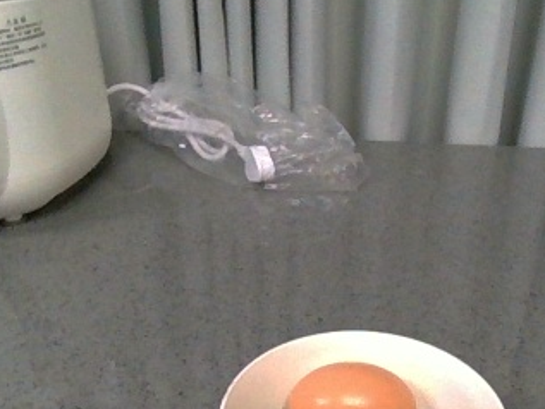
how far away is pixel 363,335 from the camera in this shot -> Roughly 32.4 cm from the viewpoint.
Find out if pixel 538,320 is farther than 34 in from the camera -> No
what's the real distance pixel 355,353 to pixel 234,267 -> I'd say 17.9 cm.
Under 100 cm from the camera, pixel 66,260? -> Yes
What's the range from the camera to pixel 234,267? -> Estimated at 48.6 cm.
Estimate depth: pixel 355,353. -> Somewhere near 32.2 cm.
